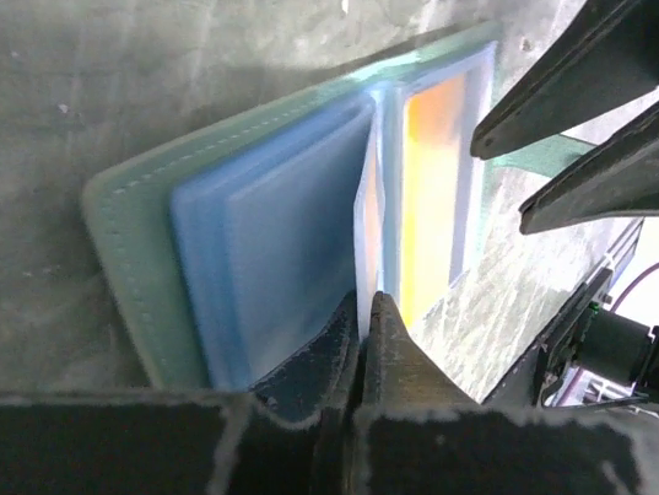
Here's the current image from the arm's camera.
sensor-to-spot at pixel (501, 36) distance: 19.6 cm
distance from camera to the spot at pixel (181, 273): 11.4 cm
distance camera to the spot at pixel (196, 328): 12.1 cm
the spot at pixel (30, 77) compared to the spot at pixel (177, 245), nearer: the spot at pixel (30, 77)
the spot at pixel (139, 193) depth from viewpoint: 10.2 cm
